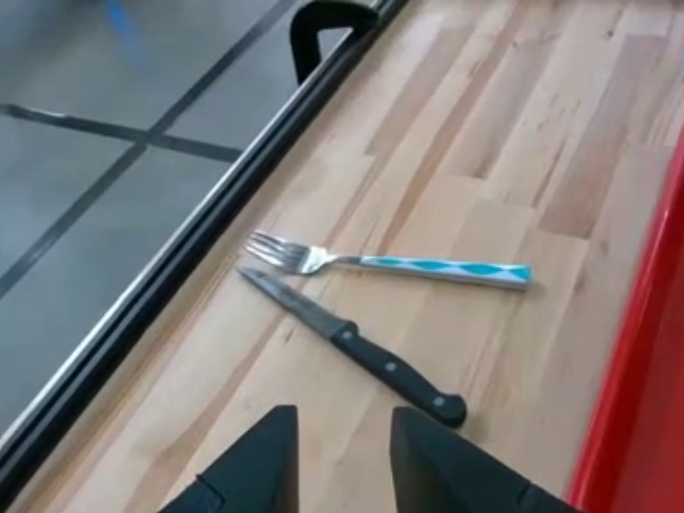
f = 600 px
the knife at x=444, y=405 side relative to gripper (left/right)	Right
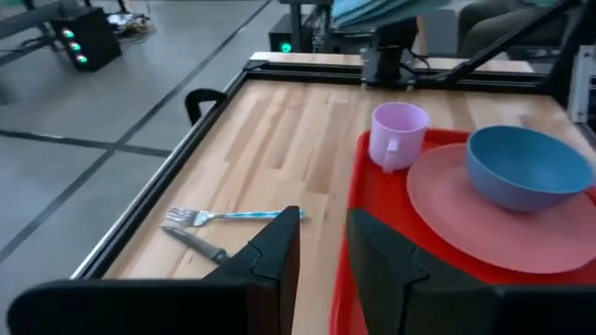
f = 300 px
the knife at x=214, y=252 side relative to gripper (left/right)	Left
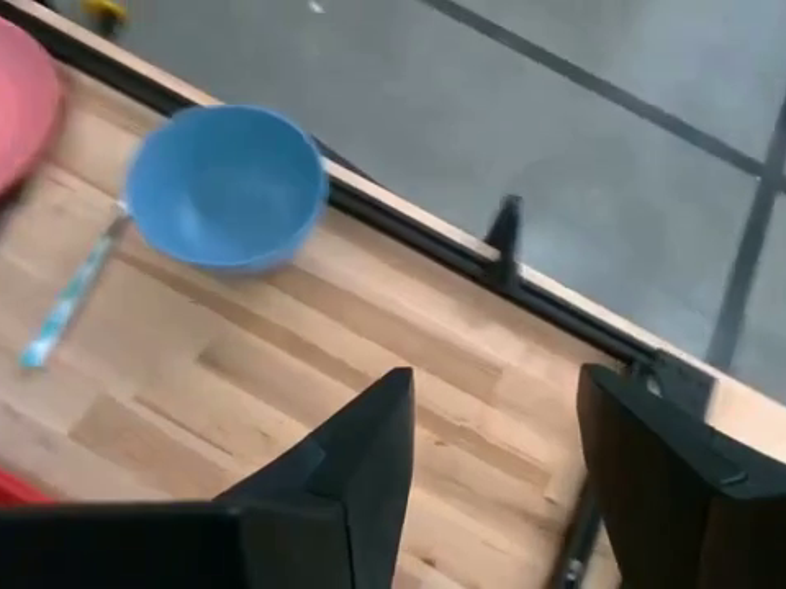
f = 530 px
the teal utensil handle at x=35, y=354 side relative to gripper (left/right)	Left
